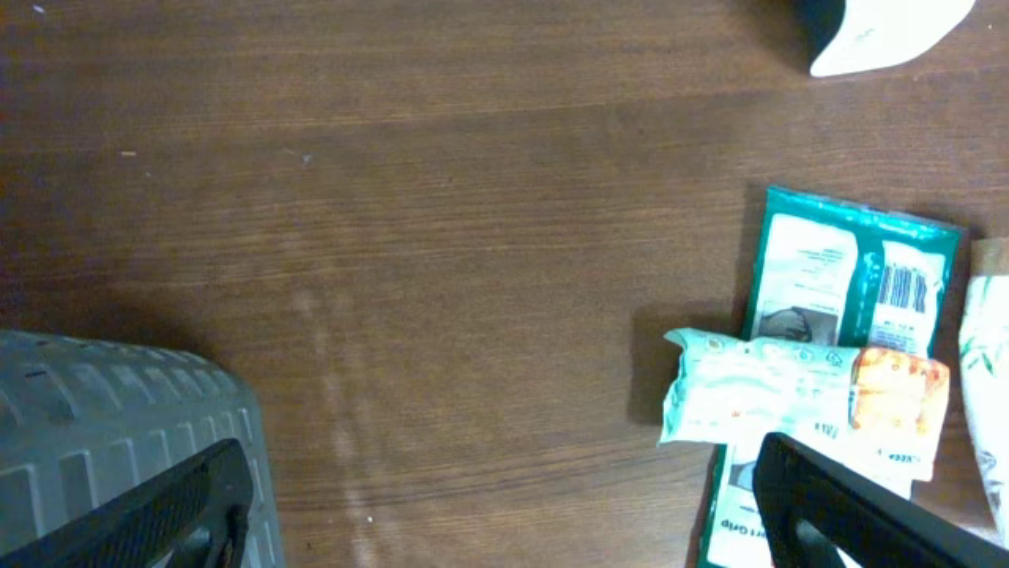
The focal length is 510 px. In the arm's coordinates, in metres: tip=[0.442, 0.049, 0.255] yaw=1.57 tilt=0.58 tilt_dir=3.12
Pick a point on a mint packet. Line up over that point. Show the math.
Mint packet: at (853, 269)
Spot straight below the gripper: (499, 380)
Error right in the image ≈ 0.247 m
Error up in the image ≈ 0.077 m
Image right, in the arm's axes = (cos(yaw), sin(yaw)) = (cos(1.57), sin(1.57)) = (0.001, 1.000)
Image up, in the arm's axes = (-sin(yaw), cos(yaw)) = (-1.000, 0.001)
Move = error right × image right + error up × image up = 0.247 × (0.001, 1.000) + 0.077 × (-1.000, 0.001) = (-0.077, 0.247) m
New position = tip + move = (0.442, 0.049) + (-0.077, 0.247) = (0.365, 0.296) m
Distance to move = √((-0.077)² + 0.247²) = 0.259 m
Lined up before moving (within 0.02 m)? 0.259 ≥ 0.02, so no
